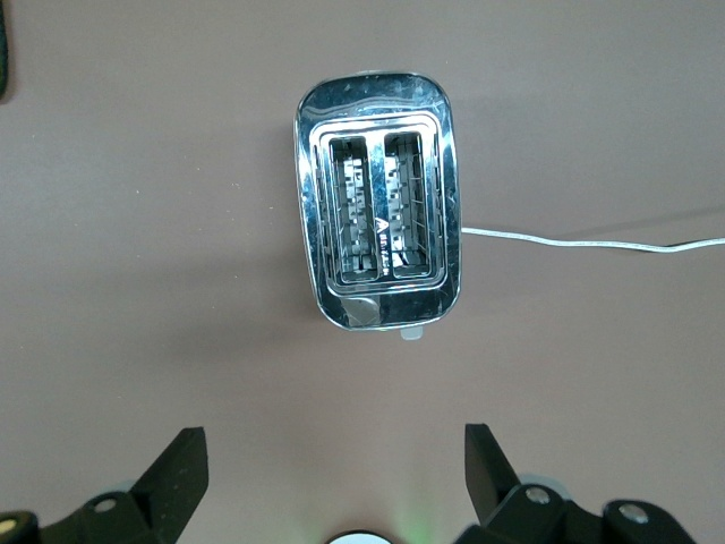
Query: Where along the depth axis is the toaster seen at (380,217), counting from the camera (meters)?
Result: 0.440 meters.
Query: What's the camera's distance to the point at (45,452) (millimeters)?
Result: 659 millimeters.
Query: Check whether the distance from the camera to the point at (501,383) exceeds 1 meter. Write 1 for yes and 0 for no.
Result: 0
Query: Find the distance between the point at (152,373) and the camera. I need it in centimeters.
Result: 63.9 centimeters.
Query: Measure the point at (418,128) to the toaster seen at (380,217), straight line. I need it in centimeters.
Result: 9.2 centimeters.
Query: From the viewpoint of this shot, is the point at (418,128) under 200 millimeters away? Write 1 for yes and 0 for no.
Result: 0
